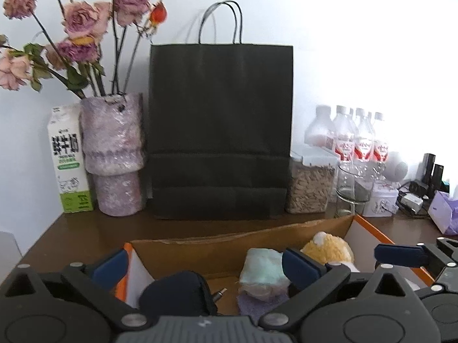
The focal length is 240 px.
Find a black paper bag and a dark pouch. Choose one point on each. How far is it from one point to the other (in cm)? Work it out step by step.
Black paper bag: pixel (221, 129), depth ≈ 41.1 cm
Dark pouch: pixel (175, 292), depth ≈ 20.5 cm
Offset in the image plane ≈ 20.6 cm
Depth offset = 41.1 − 20.5 = 20.6 cm
Straight-line distance = √(offset in the image plane² + depth offset²) = √(20.6² + 20.6²) = 29.1 cm
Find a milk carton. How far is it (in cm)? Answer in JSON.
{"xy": [69, 165], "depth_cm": 44.4}
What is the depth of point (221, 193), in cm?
44.9
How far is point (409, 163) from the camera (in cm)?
53.7
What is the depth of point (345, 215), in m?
0.439
